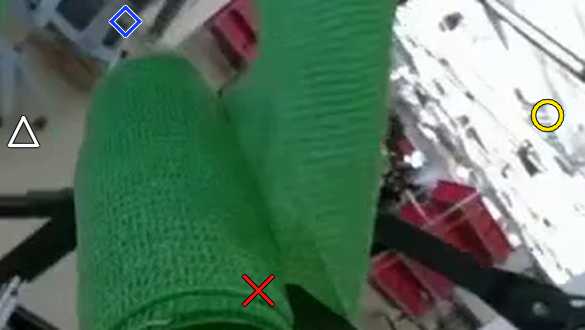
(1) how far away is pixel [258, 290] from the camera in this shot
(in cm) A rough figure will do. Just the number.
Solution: 9
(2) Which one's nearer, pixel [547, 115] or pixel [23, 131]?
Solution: pixel [23, 131]
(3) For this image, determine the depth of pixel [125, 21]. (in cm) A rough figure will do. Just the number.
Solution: 287
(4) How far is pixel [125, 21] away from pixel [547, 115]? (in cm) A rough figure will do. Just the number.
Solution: 290
